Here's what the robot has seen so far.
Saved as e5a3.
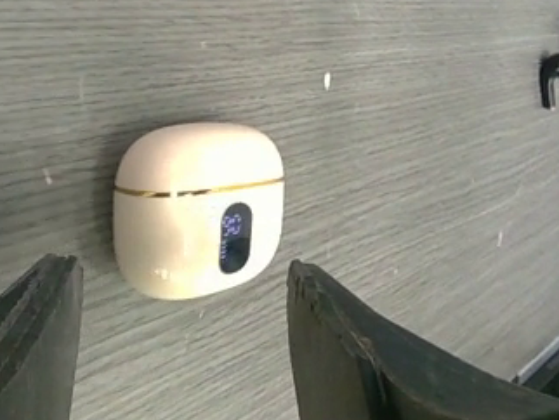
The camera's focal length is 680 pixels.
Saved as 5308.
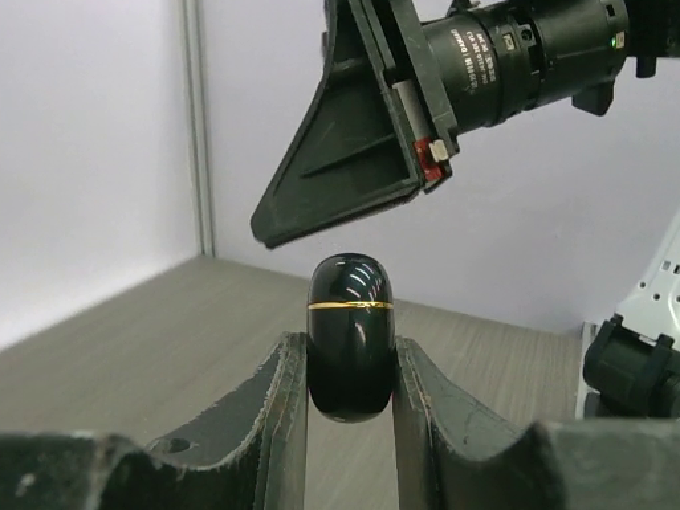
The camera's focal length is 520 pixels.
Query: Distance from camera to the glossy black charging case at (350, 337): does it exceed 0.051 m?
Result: Yep
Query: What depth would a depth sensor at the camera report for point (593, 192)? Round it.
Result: Roughly 0.73 m
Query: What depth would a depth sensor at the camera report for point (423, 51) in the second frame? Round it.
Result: Roughly 0.23 m
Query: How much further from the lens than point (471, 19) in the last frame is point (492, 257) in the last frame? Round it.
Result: Roughly 0.57 m
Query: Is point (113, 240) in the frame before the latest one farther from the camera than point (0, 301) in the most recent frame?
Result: Nope
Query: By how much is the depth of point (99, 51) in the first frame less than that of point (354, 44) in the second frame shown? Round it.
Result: 0.08 m
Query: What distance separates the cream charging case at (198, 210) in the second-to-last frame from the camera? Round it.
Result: Roughly 0.16 m
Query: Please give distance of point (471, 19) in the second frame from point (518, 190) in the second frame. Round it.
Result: Roughly 0.56 m
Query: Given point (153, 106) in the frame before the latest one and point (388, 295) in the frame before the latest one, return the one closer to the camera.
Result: Point (153, 106) in the frame before the latest one
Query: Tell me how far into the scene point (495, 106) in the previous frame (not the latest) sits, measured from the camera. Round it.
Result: Roughly 0.35 m
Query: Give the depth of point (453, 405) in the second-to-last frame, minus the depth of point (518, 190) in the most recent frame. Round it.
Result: -0.69 m
